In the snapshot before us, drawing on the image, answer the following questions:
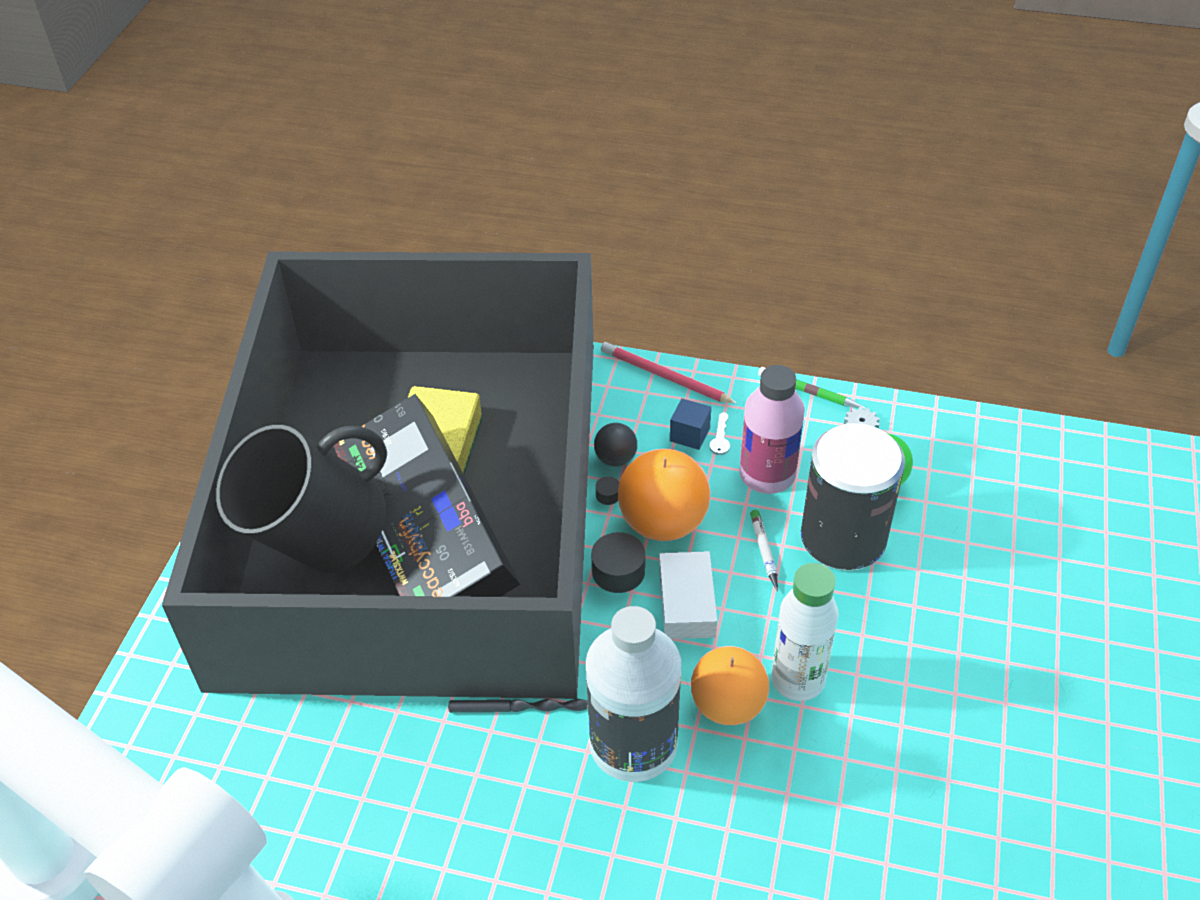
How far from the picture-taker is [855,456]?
107.3 centimetres

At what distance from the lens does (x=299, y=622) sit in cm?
98.7

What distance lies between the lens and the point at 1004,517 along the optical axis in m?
1.169

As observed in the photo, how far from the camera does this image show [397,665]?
1027 mm

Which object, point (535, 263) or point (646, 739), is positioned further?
point (535, 263)

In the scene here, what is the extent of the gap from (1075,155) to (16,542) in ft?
6.644

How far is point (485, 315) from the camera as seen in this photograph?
1.279 metres

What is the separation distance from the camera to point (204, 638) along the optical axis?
1.007m

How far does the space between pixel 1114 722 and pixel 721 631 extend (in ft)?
1.018

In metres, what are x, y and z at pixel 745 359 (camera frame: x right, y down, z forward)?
(0.244, -0.152, 2.241)

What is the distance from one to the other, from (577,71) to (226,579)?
197.9 cm

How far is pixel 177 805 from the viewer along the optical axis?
0.635 metres

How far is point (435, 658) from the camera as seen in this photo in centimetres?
101.8

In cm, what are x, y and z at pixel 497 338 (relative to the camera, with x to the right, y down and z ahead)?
(-10.0, -10.8, 130.2)

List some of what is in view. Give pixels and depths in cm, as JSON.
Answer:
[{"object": "ball", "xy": [615, 444], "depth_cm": 118.8}, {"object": "cap", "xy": [618, 562], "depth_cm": 111.3}]

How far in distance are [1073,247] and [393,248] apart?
123.5cm

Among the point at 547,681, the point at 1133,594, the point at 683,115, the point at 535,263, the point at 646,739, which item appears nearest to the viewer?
the point at 646,739

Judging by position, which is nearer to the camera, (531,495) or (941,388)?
(531,495)
